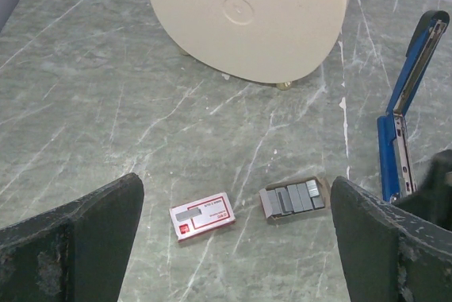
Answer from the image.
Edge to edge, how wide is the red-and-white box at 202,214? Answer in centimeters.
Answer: Roughly 3.6 centimeters.
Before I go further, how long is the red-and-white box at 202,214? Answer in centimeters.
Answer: Roughly 6.7 centimeters.
